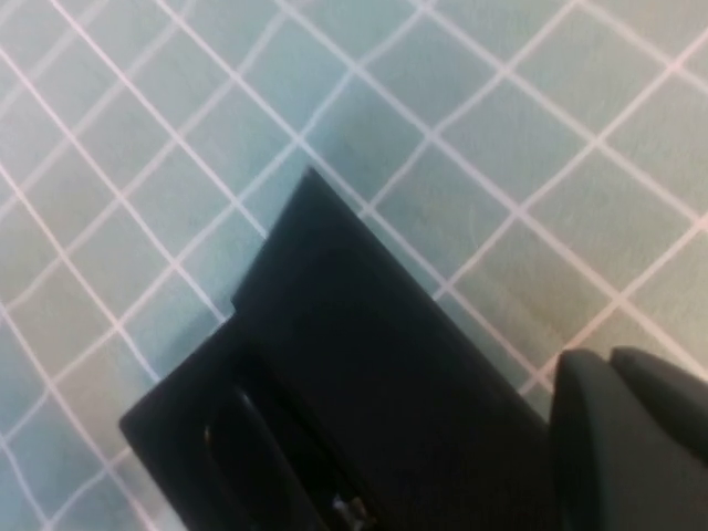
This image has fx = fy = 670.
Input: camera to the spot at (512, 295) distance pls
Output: Around 253 mm
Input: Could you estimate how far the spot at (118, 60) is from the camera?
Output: Around 329 mm
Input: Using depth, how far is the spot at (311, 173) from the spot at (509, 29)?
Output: Around 98 mm
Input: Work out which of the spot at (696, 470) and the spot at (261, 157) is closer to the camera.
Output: The spot at (696, 470)
